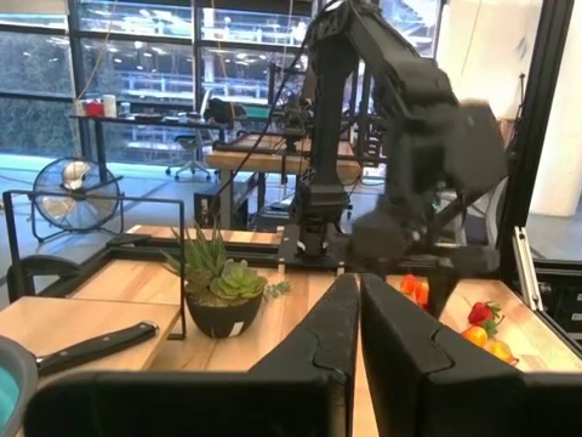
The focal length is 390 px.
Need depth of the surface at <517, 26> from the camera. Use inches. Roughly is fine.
It's about 134 inches away.
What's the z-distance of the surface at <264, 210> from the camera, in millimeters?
I'd say 2871 millimeters.
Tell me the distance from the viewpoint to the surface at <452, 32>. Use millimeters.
About 3510 millimeters from the camera.
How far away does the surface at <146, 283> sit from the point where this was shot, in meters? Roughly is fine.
0.65 meters.
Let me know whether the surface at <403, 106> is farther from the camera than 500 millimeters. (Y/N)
N
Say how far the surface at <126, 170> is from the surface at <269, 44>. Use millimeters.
I get 1869 millimeters.
